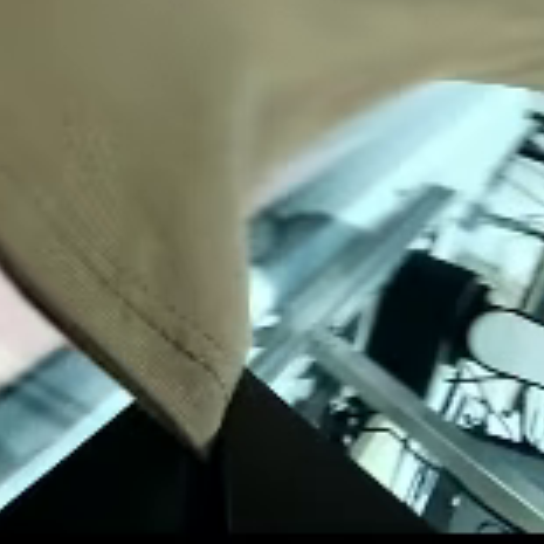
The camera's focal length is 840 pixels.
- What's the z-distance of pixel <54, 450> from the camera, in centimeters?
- 40.7cm
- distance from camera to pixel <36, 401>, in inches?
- 15.0in
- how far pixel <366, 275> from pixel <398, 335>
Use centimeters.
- 8.1cm
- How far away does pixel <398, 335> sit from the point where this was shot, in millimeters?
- 786mm
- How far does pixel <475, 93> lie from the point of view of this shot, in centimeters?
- 86.6cm
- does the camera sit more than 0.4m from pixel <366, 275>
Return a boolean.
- true
